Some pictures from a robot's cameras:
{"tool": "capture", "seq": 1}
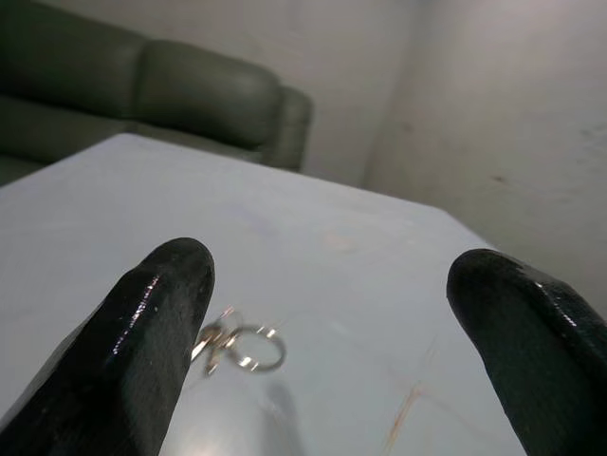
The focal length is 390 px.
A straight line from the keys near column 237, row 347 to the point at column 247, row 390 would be 1.5in long.
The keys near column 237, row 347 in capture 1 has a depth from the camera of 10.4in.
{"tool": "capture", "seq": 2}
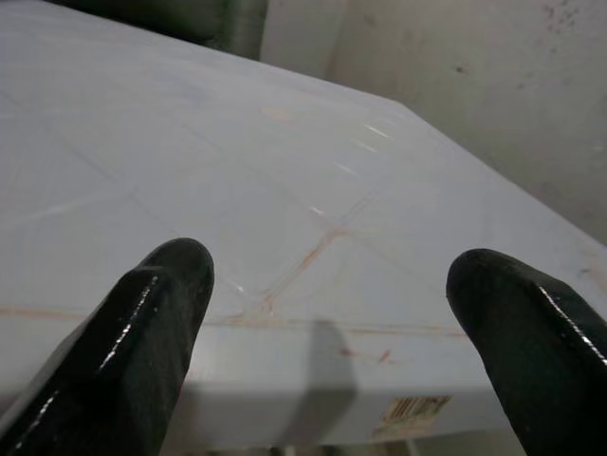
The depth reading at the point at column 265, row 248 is 7.8in.
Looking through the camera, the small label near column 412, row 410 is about 6.2in away.
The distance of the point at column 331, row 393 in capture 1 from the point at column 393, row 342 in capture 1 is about 4.0in.
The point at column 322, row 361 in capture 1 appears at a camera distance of 10.9in.
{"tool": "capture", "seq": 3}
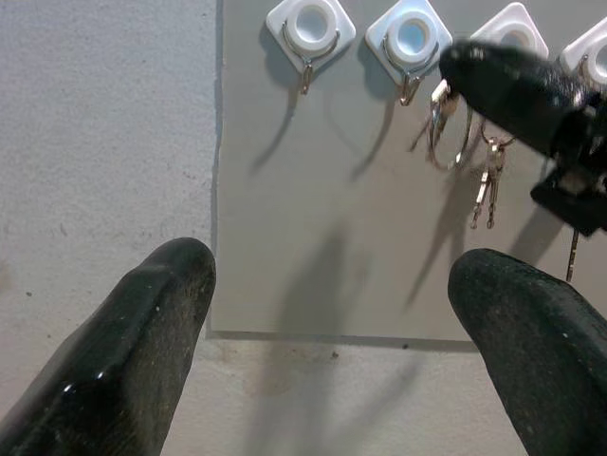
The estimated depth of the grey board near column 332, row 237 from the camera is 10.2in.
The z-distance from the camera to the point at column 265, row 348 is 10.9in.
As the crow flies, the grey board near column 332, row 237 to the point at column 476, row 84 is 5.1in.
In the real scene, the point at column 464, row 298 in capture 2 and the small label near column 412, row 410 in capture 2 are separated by 3.3in, point to point.
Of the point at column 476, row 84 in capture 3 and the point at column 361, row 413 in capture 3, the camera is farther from the point at column 361, row 413 in capture 3.
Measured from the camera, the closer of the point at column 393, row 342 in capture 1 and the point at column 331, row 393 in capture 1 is the point at column 331, row 393 in capture 1.
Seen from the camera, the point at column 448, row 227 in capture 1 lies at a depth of 32.1in.
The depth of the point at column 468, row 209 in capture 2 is 14.5in.
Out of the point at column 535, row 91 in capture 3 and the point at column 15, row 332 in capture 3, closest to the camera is the point at column 535, row 91 in capture 3.
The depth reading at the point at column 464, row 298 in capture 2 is 3.8in.
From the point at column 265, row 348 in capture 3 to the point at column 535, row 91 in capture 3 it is 8.8in.
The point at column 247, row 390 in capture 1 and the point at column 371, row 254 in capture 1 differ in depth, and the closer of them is the point at column 247, row 390 in capture 1.
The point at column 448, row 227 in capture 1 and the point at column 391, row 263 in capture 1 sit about 13.8in from each other.
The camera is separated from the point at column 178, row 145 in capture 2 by 10.8in.
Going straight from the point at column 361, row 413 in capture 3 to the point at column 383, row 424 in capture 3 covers 0.8in.
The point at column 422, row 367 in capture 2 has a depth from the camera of 6.3in.
